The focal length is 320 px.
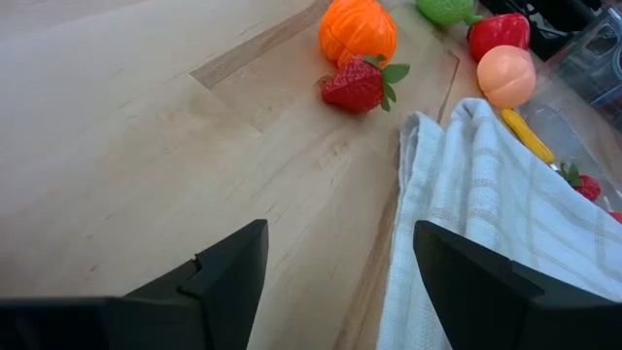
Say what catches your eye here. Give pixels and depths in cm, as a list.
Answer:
- strawberry (362, 87): 17.5 cm

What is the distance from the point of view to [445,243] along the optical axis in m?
0.085

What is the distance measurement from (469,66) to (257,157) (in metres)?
0.295

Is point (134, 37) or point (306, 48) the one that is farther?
point (306, 48)

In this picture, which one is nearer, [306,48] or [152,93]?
[152,93]

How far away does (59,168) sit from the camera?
0.332 feet

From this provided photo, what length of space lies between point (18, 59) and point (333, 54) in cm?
14.9

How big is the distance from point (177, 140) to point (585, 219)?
24.7 cm

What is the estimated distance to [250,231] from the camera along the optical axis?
0.306 ft

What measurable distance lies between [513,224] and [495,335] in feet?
0.390

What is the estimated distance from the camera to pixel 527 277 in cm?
6.6

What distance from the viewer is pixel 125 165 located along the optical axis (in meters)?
0.112

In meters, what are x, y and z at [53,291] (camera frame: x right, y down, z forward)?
(-0.072, 0.031, 0.087)

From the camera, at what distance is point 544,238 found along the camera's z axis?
0.178 meters

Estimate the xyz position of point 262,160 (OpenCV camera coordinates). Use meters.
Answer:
(-0.023, -0.008, 0.142)

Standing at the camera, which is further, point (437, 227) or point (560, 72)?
point (560, 72)

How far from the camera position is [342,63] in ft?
0.639

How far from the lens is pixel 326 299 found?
125 mm
